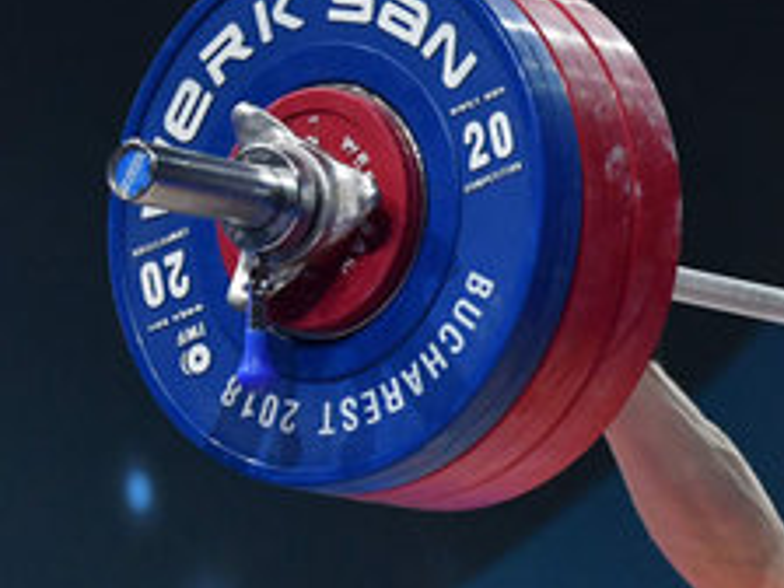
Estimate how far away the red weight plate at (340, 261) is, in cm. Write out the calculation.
Endpoints: (322, 85), (322, 340)
Real size ≈ 24.5 cm
Size in pixels = 340 − 85 = 255 px
Focal length ≈ 5820 px
Depth = focal length × real size ÷ size in pixels = 5820 × 24.5 ÷ 255 = 559.2 cm
